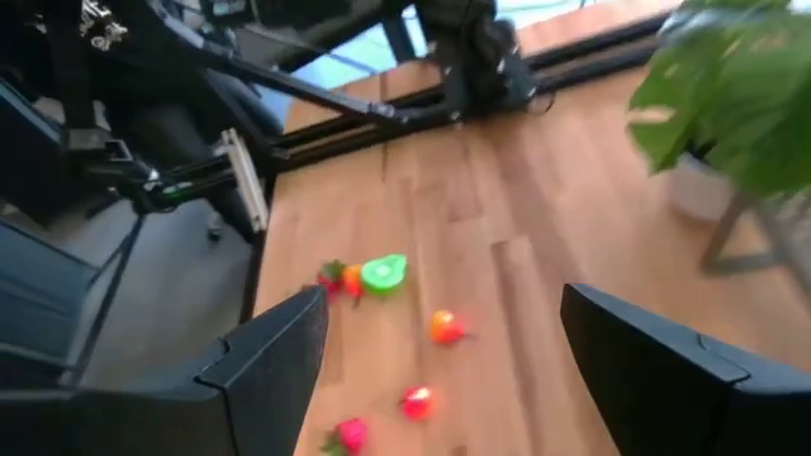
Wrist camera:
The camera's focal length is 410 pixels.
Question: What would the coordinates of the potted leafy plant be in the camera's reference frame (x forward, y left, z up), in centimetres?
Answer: (26.5, -20.0, 6.6)

